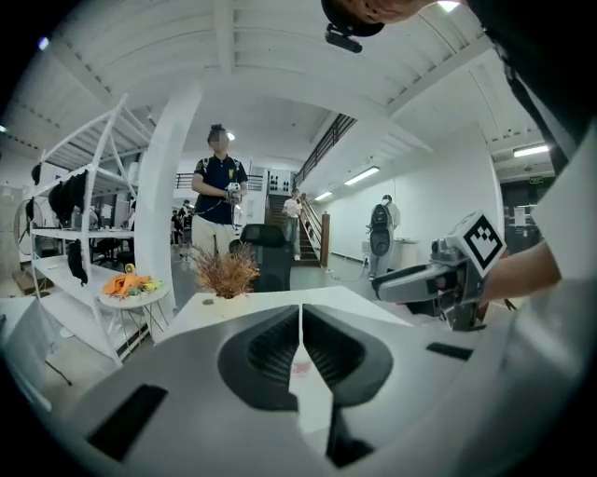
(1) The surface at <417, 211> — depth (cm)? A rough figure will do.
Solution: It's 209 cm away.
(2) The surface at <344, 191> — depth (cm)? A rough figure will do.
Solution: It's 428 cm away.
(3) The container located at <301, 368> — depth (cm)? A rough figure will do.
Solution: It's 23 cm away.
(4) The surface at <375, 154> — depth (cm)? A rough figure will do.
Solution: It's 241 cm away.
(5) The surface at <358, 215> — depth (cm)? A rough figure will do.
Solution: It's 368 cm away.
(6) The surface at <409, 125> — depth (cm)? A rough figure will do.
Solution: It's 136 cm away.
